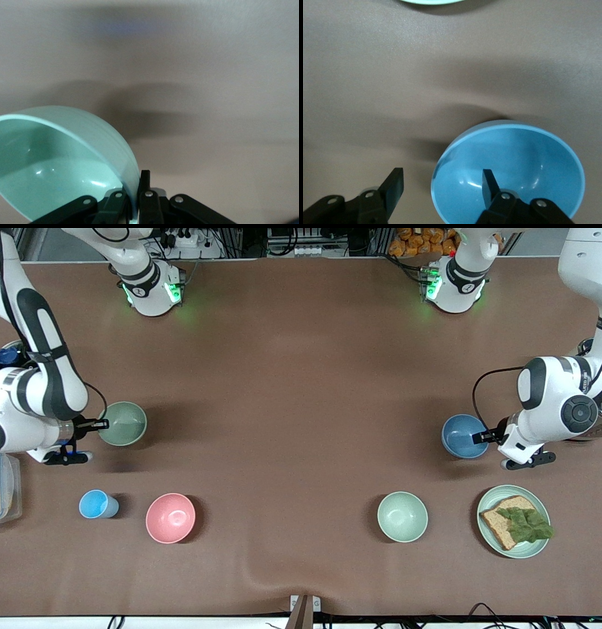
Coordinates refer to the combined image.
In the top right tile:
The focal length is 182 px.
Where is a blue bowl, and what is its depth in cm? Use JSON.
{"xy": [522, 163], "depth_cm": 20.5}
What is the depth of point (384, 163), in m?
0.22
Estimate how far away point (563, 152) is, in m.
0.16
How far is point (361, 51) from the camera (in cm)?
18.1
